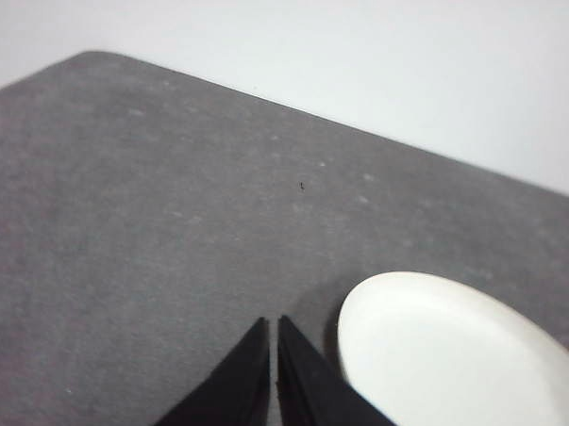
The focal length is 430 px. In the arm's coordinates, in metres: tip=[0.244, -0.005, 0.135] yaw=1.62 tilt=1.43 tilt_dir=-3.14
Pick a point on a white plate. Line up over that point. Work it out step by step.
White plate: at (446, 368)
Spot straight below the gripper: below the image
Error right in the image: about 0.161 m
Error up in the image: about 0.125 m
Image right, in the arm's axes = (cos(yaw), sin(yaw)) = (cos(1.62), sin(1.62)) = (-0.049, 0.999)
Image up, in the arm's axes = (-sin(yaw), cos(yaw)) = (-0.999, -0.049)
Move = error right * image right + error up * image up = 0.161 * (-0.049, 0.999) + 0.125 * (-0.999, -0.049) = (-0.133, 0.155) m
New position = tip + move = (0.244, -0.005) + (-0.133, 0.155) = (0.111, 0.150) m
Distance to move = sqrt((-0.133)^2 + 0.155^2) = 0.204 m
Lined up already (within 0.02 m)? 0.204 >= 0.02, so no
